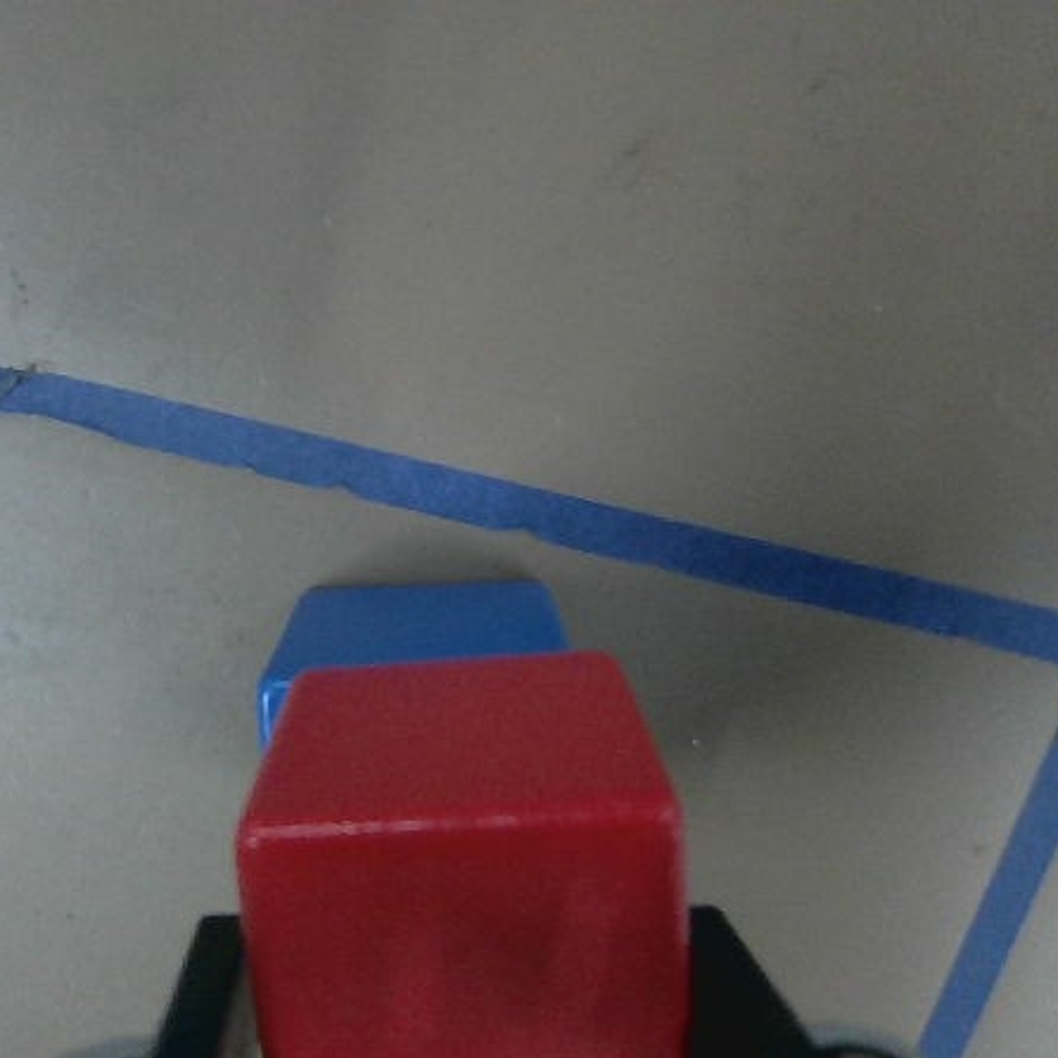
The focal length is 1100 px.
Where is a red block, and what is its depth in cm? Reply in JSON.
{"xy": [461, 888], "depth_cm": 11.8}
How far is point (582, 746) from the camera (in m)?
0.132
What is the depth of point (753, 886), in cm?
22.7
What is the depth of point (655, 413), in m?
0.203
